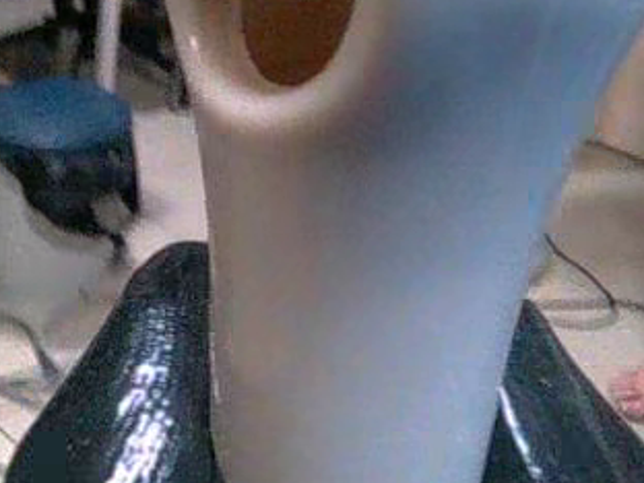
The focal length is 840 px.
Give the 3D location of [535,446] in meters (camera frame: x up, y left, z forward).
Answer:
(-0.015, -0.016, 0.065)

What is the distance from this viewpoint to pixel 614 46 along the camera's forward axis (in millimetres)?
60

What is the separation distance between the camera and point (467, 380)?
5.8 cm

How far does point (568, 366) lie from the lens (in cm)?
7.6

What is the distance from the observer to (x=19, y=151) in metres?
1.06

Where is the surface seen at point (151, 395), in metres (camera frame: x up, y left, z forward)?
(-0.011, 0.013, 0.062)

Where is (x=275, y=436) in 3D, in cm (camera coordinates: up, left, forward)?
(-1.3, 0.3, 5.9)

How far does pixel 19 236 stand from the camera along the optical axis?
113.9 cm

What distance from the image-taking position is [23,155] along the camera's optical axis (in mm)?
1062

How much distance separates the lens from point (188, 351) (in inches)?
2.63

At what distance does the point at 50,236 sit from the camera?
1143 millimetres

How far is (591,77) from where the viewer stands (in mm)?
60
